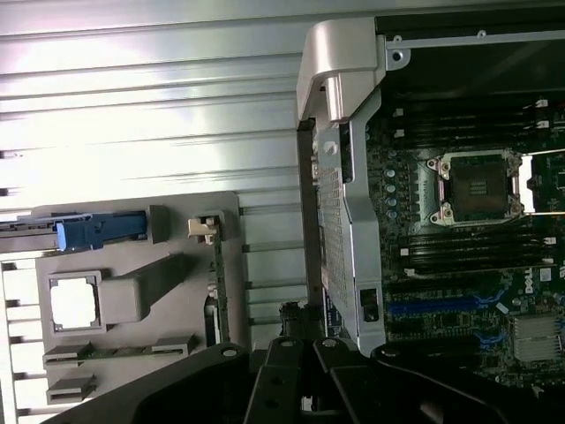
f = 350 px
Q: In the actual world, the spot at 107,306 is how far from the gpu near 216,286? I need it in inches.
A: Measured point to point, the spot at 107,306 and the gpu near 216,286 are 3.4 in apart.
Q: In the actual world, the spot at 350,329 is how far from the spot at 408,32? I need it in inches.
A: Measured point to point, the spot at 350,329 and the spot at 408,32 are 7.2 in apart.
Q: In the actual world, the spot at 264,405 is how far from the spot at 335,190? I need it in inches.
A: Measured point to point, the spot at 264,405 and the spot at 335,190 are 7.2 in apart.
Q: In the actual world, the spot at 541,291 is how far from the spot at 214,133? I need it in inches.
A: Measured point to point, the spot at 541,291 and the spot at 214,133 are 14.9 in apart.
